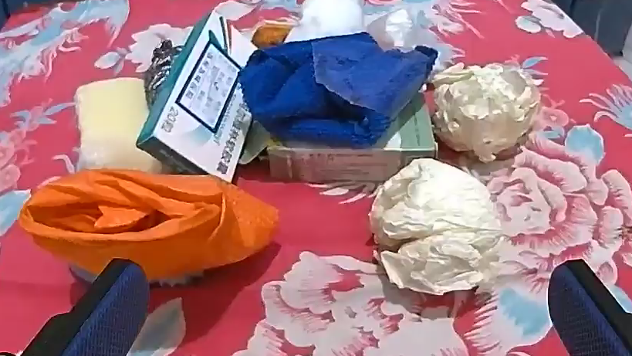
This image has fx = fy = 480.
[INFO] width (the blue cloth at (339, 89)): 5.5cm
[INFO] longest side of the blue cloth at (339, 89): 8.7cm
[INFO] nearest pick (the blue cloth at (339, 89), the orange bag at (176, 225)): the orange bag
